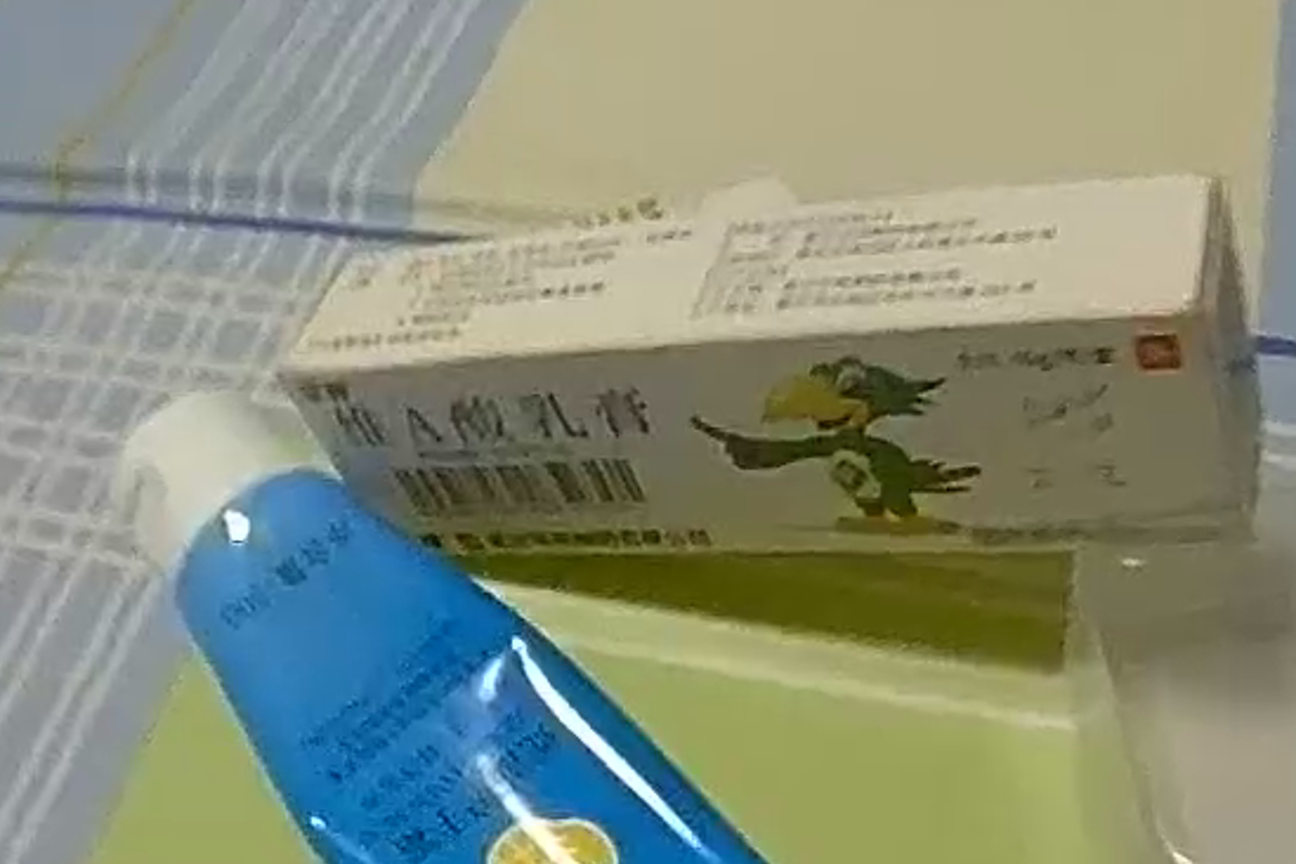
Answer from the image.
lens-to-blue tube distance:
23 cm
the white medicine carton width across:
5 cm
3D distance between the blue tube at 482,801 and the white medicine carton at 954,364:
8 cm
